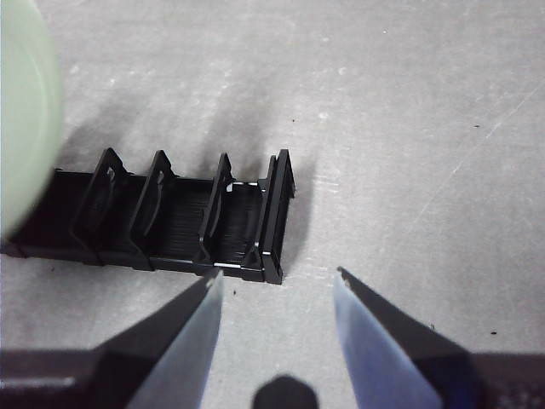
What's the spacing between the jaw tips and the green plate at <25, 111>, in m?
0.232
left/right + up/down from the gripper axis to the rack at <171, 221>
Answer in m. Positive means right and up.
-0.123, -0.106
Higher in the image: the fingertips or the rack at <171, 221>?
the rack at <171, 221>
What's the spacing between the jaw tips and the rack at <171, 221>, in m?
0.339
